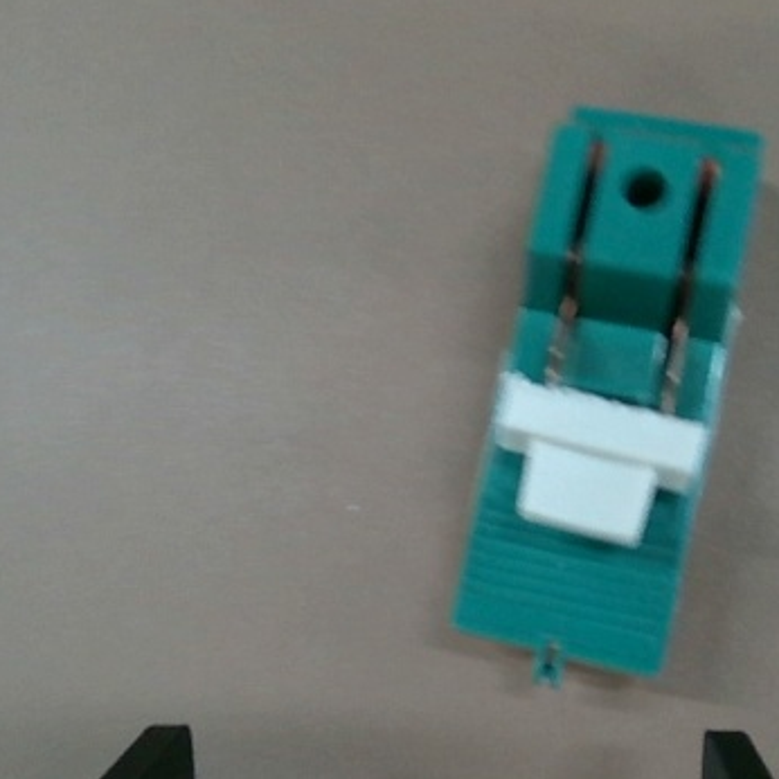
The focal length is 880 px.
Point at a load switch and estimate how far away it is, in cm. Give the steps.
Position in the image: (622, 399)
Opposite edges: (551, 678), (666, 120)
Size in the image = sqrt((666 - 551)^2 + (678 - 120)^2) = 570 px
Real size: about 11.4 cm
Depth = focal length * real size / size in the image = 880 * 11.4 / 570 = 17.6 cm
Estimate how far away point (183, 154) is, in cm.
23.4
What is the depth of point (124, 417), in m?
0.222
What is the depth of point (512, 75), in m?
0.227
